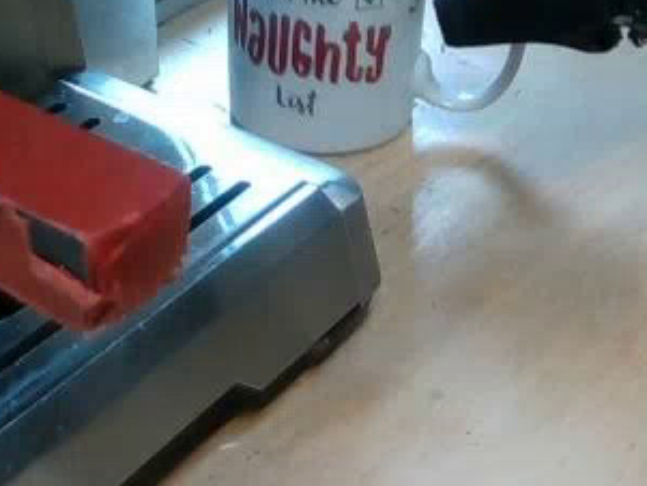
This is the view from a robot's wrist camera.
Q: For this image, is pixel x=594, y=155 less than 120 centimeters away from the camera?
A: yes
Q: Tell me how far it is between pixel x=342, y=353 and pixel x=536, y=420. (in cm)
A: Around 6.9 centimeters, point to point.
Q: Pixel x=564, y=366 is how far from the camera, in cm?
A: Around 44.2 centimeters.
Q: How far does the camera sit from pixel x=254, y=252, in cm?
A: It's 39.4 centimeters away.
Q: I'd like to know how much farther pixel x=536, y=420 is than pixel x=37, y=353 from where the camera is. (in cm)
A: About 6.7 centimeters.
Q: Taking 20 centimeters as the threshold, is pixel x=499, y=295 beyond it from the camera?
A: yes
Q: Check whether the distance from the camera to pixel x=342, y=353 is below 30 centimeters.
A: no
